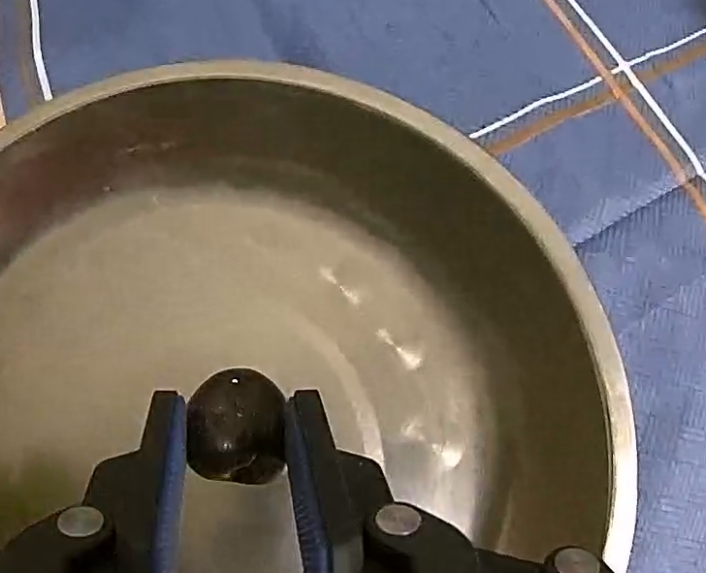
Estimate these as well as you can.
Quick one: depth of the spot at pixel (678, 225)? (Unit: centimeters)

Estimated at 17.4 cm.

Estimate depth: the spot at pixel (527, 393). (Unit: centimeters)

Roughly 15.0 cm from the viewpoint.

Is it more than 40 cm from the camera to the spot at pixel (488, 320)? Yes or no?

no

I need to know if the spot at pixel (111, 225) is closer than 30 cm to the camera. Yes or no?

yes

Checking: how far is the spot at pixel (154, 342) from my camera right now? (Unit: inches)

Somewhere near 6.7 in.

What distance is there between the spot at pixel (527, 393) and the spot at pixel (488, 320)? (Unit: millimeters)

22 mm or so.

